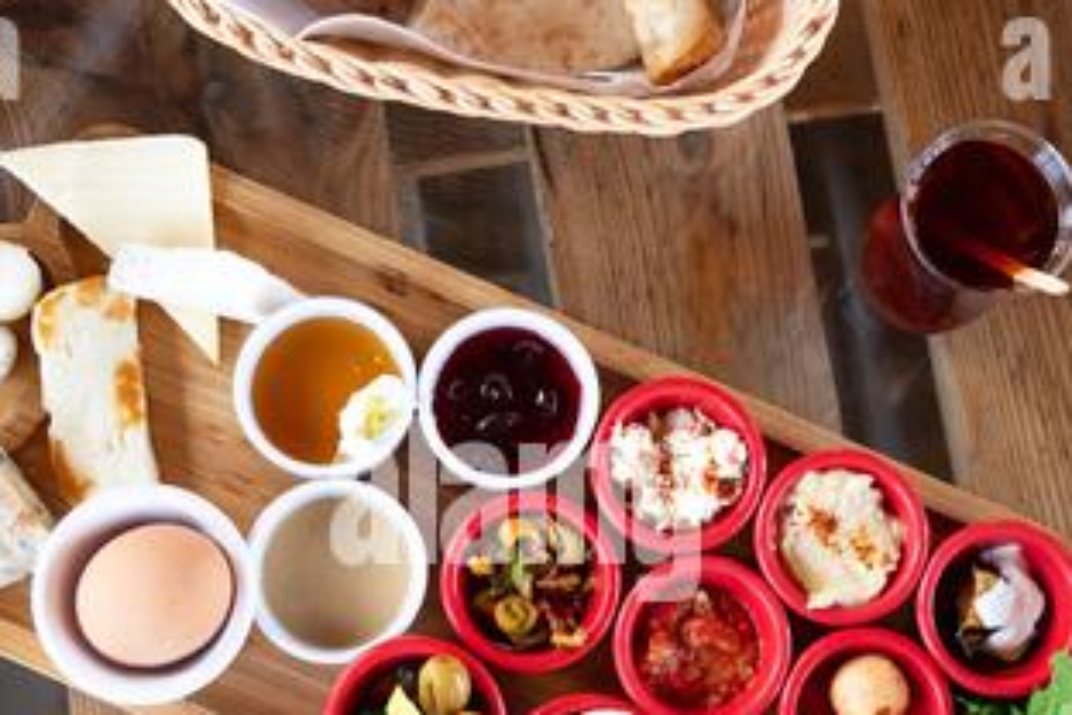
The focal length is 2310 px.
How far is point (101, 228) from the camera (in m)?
0.806
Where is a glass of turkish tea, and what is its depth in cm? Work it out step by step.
Position in the image: (970, 228)
Opposite edges: (871, 304), (1059, 152)
Size in pixels = √((1059 − 871)² + (304 − 152)²) = 242 px
Actual size ≈ 8.5 cm
Distance = focal length × actual size ÷ size in pixels = 2310 × 8.5 ÷ 242 = 81.1 cm
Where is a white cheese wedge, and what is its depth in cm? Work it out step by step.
Position in the image: (94, 390)
Opposite edges: (77, 283), (108, 486)
Size in pixels = √((108 − 77)² + (486 − 283)²) = 205 px
Actual size ≈ 7.1 cm
Distance = focal length × actual size ÷ size in pixels = 2310 × 7.1 ÷ 205 = 80.0 cm
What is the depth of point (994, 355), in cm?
83.8
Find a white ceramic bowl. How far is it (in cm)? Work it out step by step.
Position in the image: (84, 548)
Opposite edges: (115, 702), (152, 486)
Size in pixels = √((152 − 115)² + (702 − 486)²) = 219 px
Actual size ≈ 7.3 cm
Distance = focal length × actual size ÷ size in pixels = 2310 × 7.3 ÷ 219 = 77.0 cm
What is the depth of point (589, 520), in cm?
78.1
